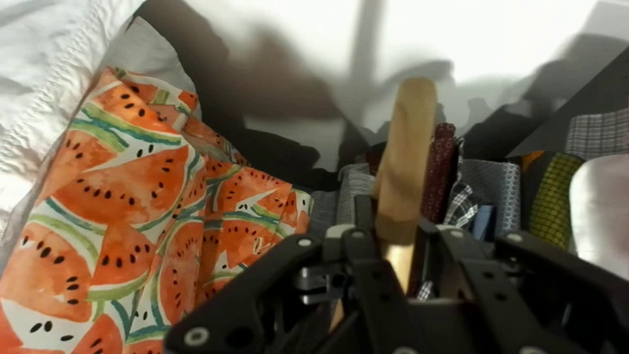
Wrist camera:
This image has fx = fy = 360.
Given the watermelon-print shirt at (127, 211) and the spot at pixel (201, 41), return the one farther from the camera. the spot at pixel (201, 41)
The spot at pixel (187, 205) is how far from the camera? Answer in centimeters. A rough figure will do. 34cm
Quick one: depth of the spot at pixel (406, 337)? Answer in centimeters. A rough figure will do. 7cm
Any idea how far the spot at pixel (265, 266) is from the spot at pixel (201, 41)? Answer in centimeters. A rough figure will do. 36cm
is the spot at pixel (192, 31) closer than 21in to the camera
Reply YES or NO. YES
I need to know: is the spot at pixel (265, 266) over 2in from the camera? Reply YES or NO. YES
